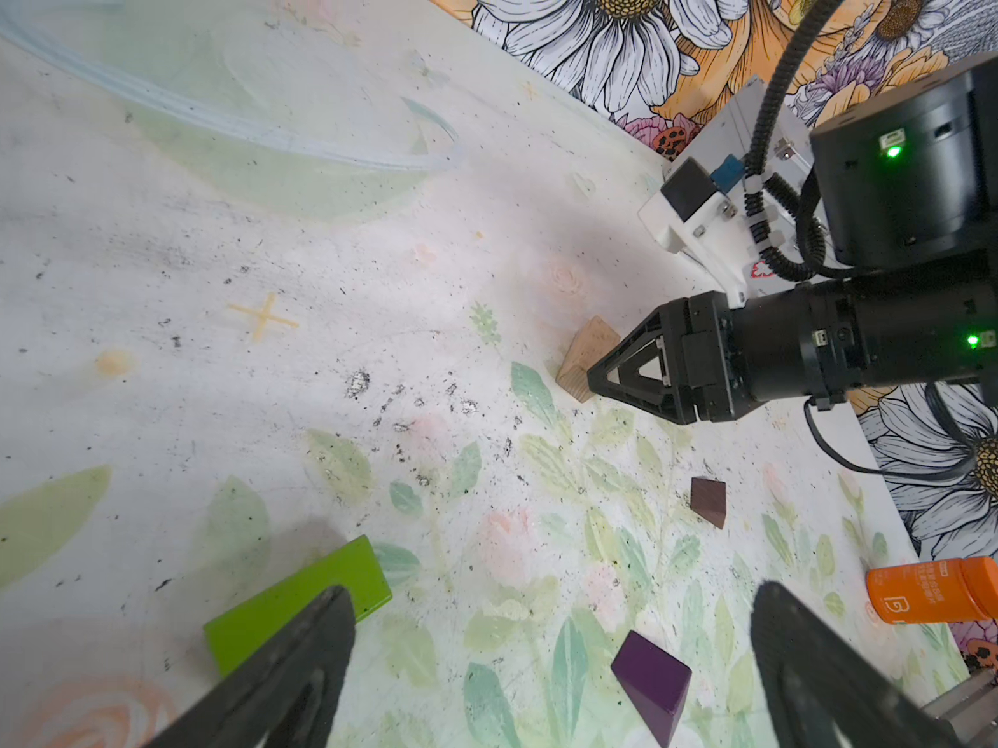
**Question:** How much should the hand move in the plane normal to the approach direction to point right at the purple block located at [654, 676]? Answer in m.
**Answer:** Right by 0.061m and down by 0.187m

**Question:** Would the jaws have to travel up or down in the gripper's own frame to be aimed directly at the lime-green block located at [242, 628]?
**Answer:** Down

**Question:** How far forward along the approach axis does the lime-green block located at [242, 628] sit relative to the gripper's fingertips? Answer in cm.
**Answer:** 4.2cm

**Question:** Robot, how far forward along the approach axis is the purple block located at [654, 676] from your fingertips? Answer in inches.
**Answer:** 3.6in

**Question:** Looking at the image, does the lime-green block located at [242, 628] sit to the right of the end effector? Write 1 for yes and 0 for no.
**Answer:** 0

